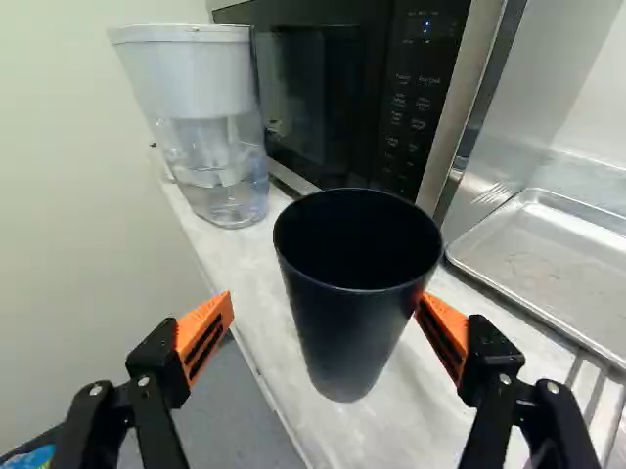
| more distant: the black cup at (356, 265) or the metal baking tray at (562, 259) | the metal baking tray |
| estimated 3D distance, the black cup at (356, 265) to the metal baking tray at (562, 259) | 362 millimetres |
